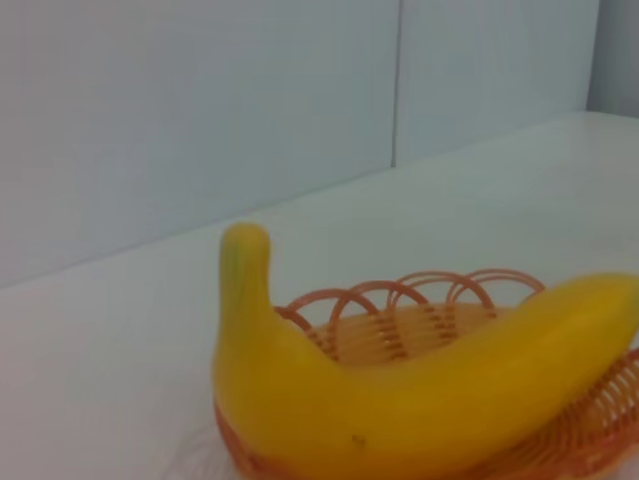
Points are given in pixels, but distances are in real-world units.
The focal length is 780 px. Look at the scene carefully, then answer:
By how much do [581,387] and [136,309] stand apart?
0.776 feet

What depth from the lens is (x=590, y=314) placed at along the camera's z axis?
301 mm

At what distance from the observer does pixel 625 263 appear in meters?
0.49

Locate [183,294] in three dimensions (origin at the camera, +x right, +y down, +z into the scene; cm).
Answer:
(-7.7, 3.1, 44.4)

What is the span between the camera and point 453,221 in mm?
561

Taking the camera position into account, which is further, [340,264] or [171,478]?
[340,264]

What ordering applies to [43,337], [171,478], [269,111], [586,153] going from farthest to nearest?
1. [586,153]
2. [269,111]
3. [43,337]
4. [171,478]

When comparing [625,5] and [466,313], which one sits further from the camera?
[625,5]

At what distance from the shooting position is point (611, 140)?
78.4 centimetres

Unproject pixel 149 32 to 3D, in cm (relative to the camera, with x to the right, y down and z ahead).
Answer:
(-10.1, -12.4, 46.5)

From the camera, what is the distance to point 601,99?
3.068 ft

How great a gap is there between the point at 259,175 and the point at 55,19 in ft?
0.63

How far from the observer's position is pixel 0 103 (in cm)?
41.2

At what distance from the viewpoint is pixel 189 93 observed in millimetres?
501

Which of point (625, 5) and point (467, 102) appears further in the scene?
point (625, 5)

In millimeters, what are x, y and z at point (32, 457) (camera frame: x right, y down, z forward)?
(-111, 84, 306)

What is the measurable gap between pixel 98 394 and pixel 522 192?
396 mm

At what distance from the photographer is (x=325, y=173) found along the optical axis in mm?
625

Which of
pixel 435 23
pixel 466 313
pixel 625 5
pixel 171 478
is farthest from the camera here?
pixel 625 5

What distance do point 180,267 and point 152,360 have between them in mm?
113

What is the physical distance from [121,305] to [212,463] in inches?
6.01

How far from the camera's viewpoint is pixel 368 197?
61.0 centimetres

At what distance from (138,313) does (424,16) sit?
0.38m
